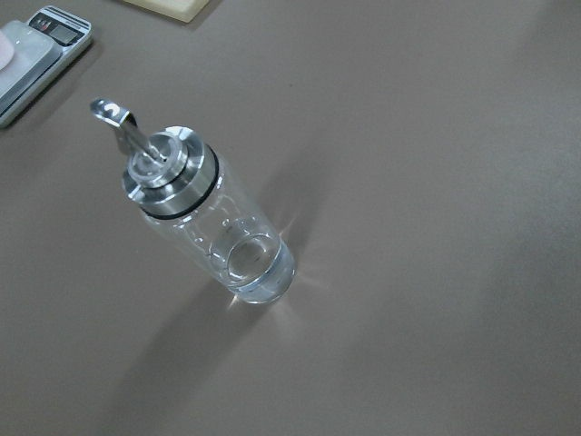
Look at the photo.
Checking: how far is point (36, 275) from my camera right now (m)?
0.438
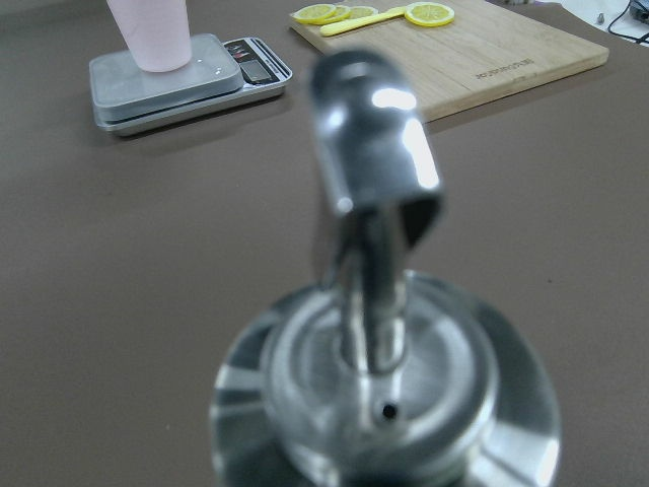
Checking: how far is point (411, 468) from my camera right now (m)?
0.117
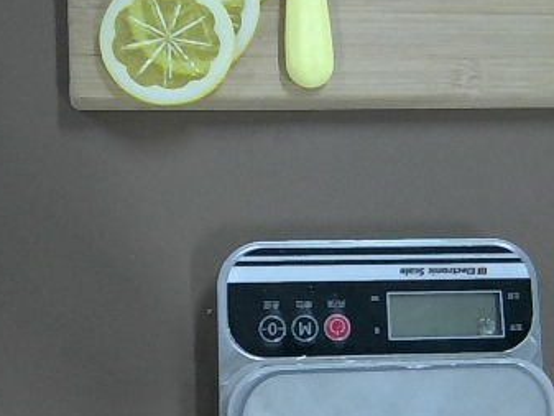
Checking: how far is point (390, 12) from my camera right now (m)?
0.372
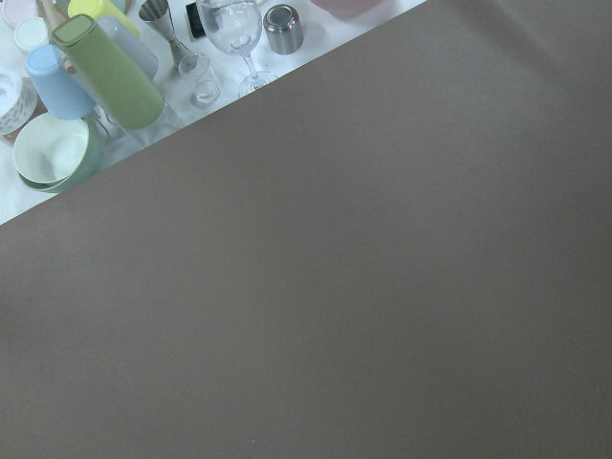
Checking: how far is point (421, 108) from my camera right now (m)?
0.530
